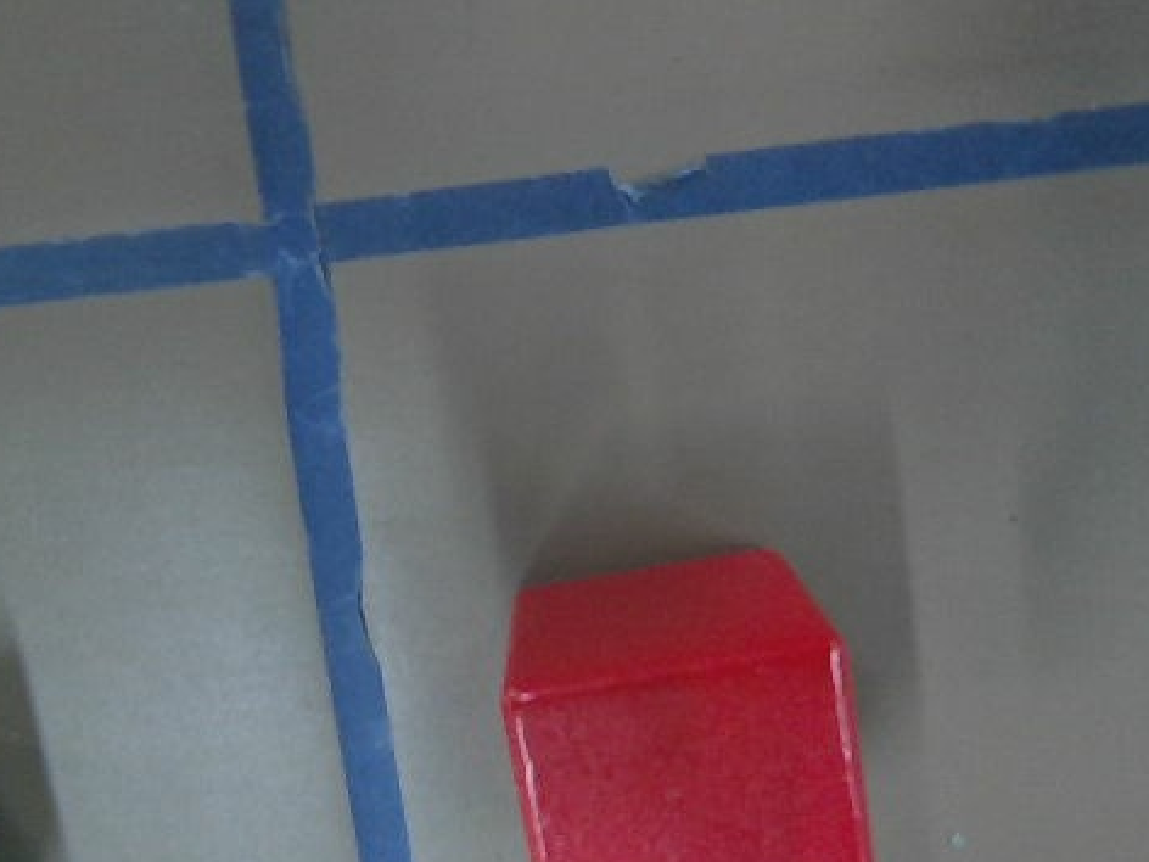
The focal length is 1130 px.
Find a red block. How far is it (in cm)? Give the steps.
Pixel: (677, 707)
Opposite edges: (518, 789), (855, 738)
Span in pixels = √((855 − 518)² + (789 − 738)²) = 341 px
Actual span ≈ 4.9 cm
Distance = focal length × actual span ÷ span in pixels = 1130 × 4.9 ÷ 341 = 16.2 cm
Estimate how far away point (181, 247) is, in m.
0.19
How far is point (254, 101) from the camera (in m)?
0.19
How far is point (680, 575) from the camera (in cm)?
19.7
